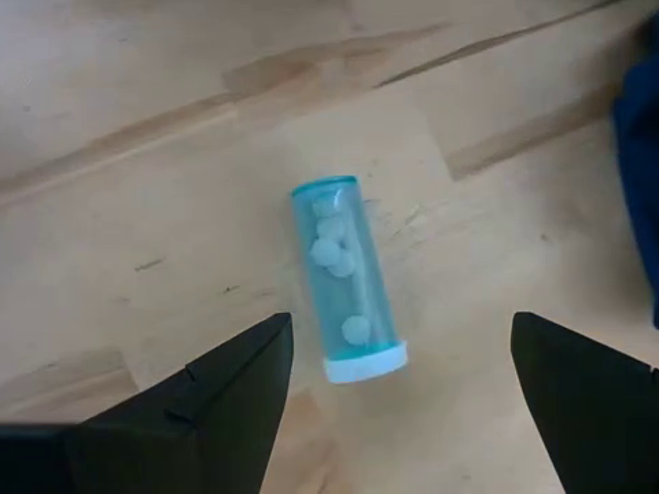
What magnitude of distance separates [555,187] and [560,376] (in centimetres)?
11.4

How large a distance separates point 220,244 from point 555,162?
5.26 inches

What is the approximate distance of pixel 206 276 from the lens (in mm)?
150

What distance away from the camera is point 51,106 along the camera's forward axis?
14.7 centimetres

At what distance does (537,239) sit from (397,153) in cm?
6.6

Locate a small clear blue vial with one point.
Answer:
(345,281)

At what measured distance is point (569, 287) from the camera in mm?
170

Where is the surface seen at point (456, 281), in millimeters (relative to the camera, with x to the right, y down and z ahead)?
(48, 13, 163)

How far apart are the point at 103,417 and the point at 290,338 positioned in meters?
0.046

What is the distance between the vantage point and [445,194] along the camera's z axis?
165 mm

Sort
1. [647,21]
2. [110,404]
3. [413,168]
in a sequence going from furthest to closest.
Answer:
1. [647,21]
2. [413,168]
3. [110,404]

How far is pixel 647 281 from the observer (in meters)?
0.176

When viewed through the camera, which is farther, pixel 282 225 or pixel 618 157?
pixel 618 157

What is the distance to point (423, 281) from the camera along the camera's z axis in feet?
0.530

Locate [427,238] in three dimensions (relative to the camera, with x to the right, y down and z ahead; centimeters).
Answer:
(3.7, -0.3, 16.3)

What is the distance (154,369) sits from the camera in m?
0.146

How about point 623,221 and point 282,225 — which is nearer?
point 282,225

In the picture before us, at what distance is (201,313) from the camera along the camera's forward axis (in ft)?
0.490
